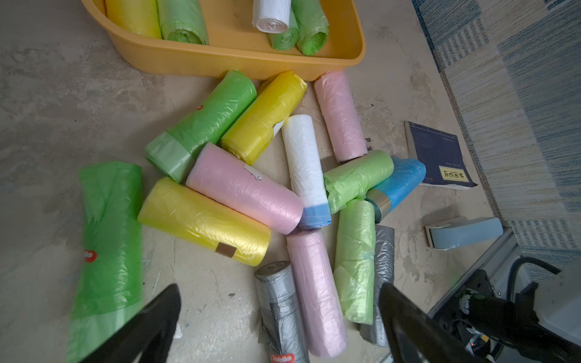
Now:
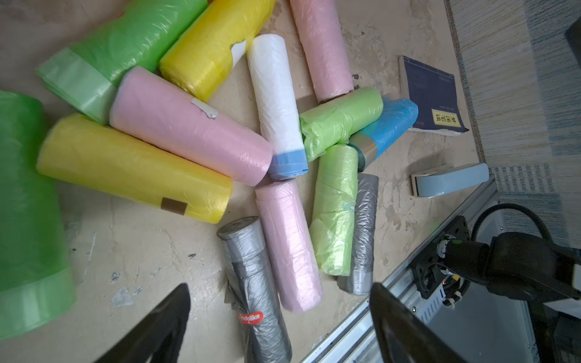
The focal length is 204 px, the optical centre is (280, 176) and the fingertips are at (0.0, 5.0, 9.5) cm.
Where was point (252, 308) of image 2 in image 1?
[284, 349]
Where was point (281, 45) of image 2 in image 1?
[309, 121]
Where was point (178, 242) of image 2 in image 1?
[221, 282]
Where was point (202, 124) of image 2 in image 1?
[252, 184]
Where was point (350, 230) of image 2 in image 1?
[371, 278]
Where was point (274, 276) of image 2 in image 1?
[303, 320]
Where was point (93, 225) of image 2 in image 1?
[159, 263]
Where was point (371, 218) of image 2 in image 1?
[390, 268]
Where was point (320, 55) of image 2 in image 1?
[339, 127]
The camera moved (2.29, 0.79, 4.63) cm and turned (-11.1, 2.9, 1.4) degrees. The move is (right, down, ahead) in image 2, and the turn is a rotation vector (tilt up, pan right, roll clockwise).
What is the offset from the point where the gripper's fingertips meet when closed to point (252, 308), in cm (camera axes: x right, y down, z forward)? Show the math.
Match in image 1: (284, 349)
Lens distortion: small
Corrected for the turn = (284, 349) rotated by (11.1, -2.9, -1.4) degrees = (277, 290)
Disparity in x = 277 - 252 = 25 px
Pixels from centre = 277 - 280 = -3 px
Depth = (focal length * move right - pixels from centre * move ahead) / disparity = (204 * 2.29 - (-3) * 4.63) / 25 = (467.16 - (-13.89)) / 25 = 481.05 / 25 = 19.2 cm
Right of the camera ~ -2.7 cm
Down from the camera ~ 11.8 cm
From the fingertips = (right, down, depth) - fingertips = (-2.7, 11.8, 19.2) - (0.0, 5.0, 9.5) = (-2.7, 6.8, 9.7) cm
If I closed now, would that point be between the fingertips? no
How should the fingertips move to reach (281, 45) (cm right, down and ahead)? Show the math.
Match in image 1: (309, 121)
Lens distortion: small, but non-square pixels can throw off triangulation
Depth ~ 21.9 cm
Right of the camera ~ 0.1 cm
Down from the camera ~ -13.2 cm
From the fingertips = (right, down, depth) - fingertips = (0.1, -13.2, 21.9) - (0.0, 5.0, 9.5) = (0.1, -18.2, 12.4) cm
If I closed now, would that point be between the fingertips? no
